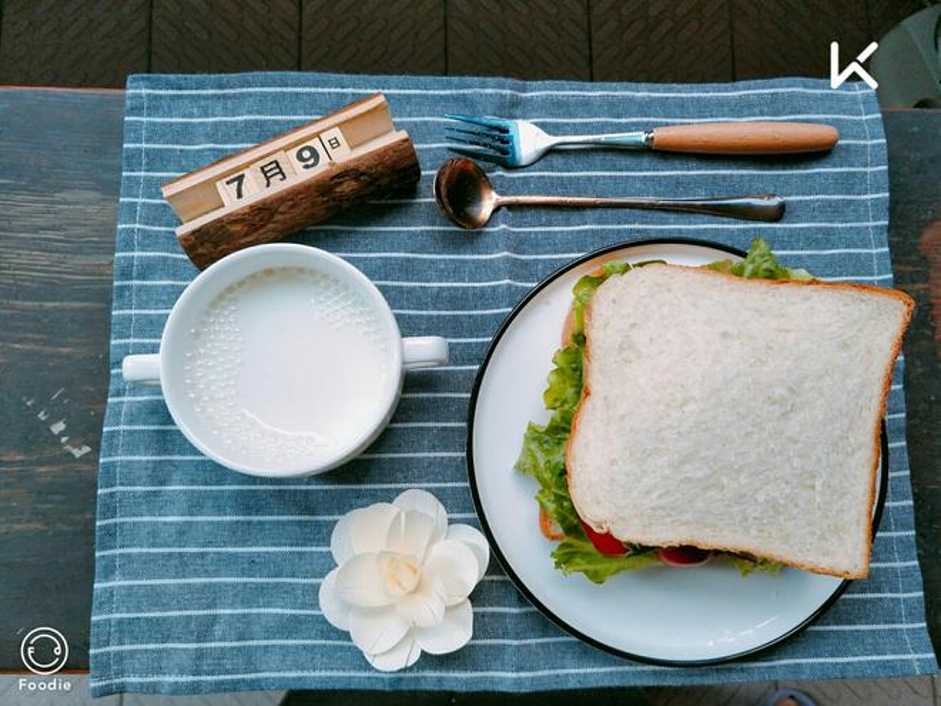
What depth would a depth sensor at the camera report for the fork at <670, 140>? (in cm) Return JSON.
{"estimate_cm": 64.5}
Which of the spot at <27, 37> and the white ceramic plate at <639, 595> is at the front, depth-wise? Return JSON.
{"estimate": "white ceramic plate at <639, 595>"}
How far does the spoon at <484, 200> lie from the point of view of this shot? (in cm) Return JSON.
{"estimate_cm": 64.5}
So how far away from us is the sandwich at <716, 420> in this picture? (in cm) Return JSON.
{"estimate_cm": 56.8}
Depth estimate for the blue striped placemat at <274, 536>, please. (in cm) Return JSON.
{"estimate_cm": 63.4}
